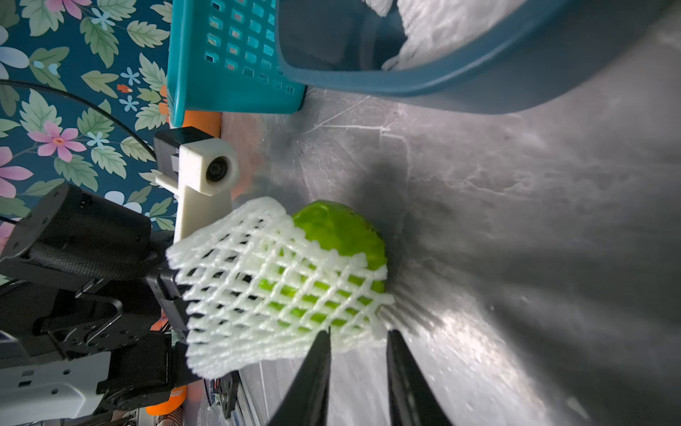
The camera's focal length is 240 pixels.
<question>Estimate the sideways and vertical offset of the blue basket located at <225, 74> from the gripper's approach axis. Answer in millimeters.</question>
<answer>Move 100 mm left and 92 mm up.</answer>
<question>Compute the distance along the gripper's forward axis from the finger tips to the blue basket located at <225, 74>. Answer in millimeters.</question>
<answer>Approximately 146 mm.</answer>
